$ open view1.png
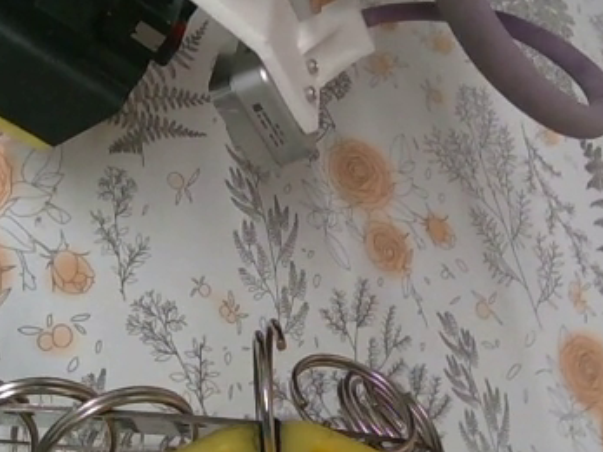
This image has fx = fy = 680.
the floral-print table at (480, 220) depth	395 mm
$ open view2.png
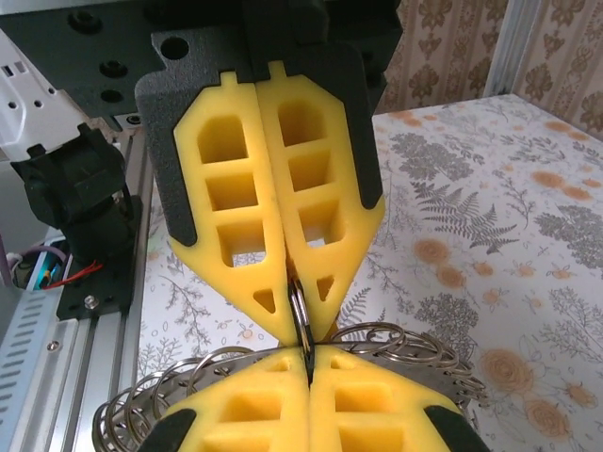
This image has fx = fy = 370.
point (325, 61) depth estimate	85 mm
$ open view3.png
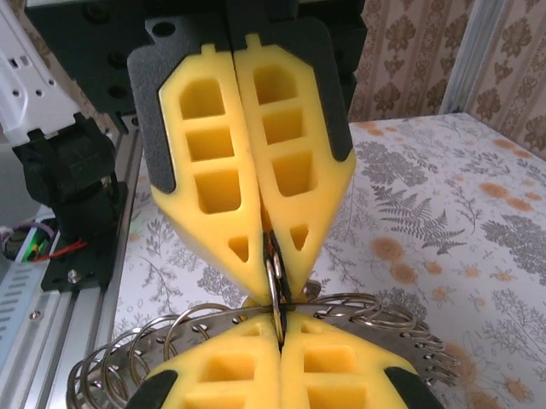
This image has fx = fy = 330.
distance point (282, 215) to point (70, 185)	343 mm
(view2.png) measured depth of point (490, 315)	352 mm
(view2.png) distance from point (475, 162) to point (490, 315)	284 mm
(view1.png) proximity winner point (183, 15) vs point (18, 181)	point (183, 15)
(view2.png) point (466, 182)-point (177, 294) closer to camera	point (177, 294)
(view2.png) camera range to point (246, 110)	82 mm
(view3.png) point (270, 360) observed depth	67 mm
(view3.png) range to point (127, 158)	588 mm
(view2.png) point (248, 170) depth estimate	83 mm
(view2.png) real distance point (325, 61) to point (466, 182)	488 mm
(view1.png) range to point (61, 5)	191 mm
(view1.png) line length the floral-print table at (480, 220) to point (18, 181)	251 mm
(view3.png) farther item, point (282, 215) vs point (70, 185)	point (70, 185)
